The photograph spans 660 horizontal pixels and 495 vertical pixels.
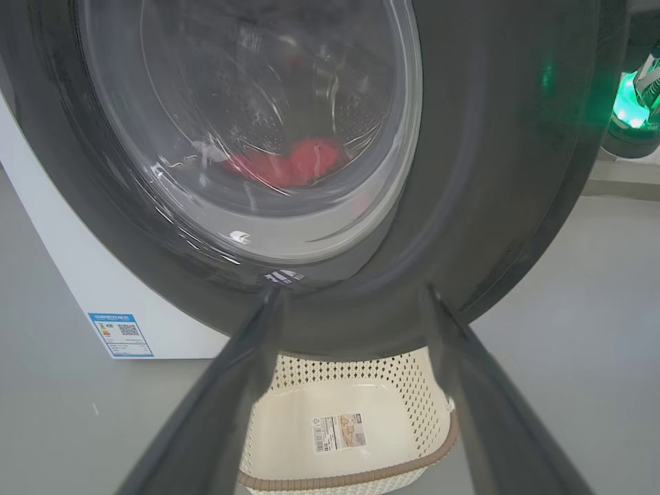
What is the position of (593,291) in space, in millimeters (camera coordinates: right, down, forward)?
(691, 114, 813)

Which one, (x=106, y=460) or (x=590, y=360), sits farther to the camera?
(x=590, y=360)

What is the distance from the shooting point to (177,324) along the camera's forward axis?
21.28 inches

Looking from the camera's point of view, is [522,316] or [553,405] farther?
[522,316]

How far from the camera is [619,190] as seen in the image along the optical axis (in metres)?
1.282

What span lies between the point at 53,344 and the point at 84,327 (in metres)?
0.056

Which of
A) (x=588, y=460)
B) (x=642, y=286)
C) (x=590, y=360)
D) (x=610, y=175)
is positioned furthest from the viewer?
(x=610, y=175)

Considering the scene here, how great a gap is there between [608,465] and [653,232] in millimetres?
999

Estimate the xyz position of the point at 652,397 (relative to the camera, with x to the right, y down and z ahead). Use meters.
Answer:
(0.619, 0.288, 0.564)

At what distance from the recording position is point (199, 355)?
58.8cm

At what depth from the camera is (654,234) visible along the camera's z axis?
1.054m

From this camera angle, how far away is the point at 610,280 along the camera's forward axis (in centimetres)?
85.2

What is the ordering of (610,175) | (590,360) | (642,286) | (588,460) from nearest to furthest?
(588,460) < (590,360) < (642,286) < (610,175)

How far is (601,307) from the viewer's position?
76.3 centimetres

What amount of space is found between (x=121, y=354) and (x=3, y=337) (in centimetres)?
28.2

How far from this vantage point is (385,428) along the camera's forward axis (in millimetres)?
518

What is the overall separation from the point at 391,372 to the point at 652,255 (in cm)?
100.7

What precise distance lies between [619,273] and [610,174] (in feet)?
2.171

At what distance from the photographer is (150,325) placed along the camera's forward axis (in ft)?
1.772

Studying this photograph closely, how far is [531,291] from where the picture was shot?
2.647ft

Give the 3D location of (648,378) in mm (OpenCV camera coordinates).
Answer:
(645, 264, 600)

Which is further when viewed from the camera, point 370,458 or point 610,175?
point 610,175

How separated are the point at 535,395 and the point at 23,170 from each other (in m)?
0.827
